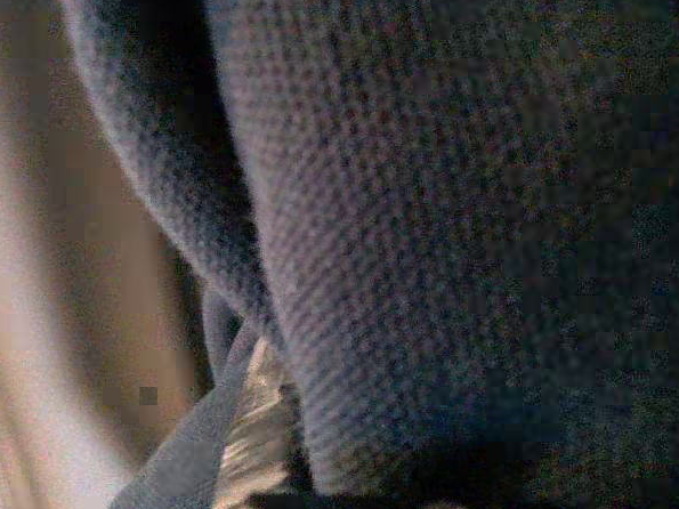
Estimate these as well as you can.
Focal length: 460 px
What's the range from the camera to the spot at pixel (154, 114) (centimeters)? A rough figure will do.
about 6 centimeters
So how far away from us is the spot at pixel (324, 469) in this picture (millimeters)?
about 57 millimeters
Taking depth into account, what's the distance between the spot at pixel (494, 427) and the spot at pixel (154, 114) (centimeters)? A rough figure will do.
about 6 centimeters
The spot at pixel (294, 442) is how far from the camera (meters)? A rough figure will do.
about 0.06 meters
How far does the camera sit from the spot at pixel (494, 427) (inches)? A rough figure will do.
about 2 inches
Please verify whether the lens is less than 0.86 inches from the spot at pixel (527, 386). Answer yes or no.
no
